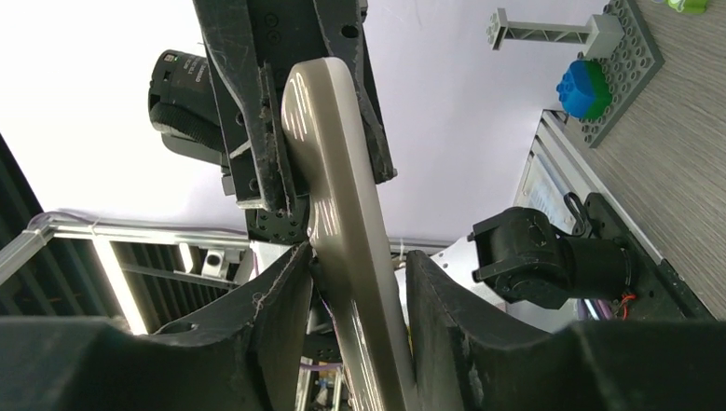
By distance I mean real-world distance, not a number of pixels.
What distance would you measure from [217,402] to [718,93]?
0.41 meters

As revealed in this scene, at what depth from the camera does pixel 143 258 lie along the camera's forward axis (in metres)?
2.52

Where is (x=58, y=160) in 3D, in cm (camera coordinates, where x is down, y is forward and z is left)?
(-8.1, 73.0, 55.3)

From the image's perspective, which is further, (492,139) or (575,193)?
(492,139)

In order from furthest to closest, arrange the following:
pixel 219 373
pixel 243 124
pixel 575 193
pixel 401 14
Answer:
pixel 401 14 → pixel 575 193 → pixel 243 124 → pixel 219 373

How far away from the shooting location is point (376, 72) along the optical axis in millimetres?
608

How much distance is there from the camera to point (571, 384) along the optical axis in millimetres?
34

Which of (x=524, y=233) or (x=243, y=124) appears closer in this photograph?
(x=243, y=124)

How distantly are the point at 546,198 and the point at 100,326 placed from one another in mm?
633

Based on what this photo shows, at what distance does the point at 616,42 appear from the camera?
16.82 inches

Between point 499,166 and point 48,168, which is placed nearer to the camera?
point 499,166

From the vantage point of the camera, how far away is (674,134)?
1.158ft

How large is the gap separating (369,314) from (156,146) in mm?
697

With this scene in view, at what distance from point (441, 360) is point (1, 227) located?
2586mm

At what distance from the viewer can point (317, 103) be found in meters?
0.11

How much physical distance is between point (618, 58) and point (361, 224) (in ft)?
1.48

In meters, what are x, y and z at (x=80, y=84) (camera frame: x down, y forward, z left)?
(-0.192, 0.637, 0.447)

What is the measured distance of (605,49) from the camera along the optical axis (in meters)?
0.44

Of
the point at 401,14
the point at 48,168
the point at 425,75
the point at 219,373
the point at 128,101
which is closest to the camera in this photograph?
the point at 219,373

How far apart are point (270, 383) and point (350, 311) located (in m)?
0.05

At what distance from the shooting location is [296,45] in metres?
0.18

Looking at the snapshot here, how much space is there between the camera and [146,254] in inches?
98.22

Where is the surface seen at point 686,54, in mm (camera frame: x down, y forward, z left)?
(-132, 346, -282)
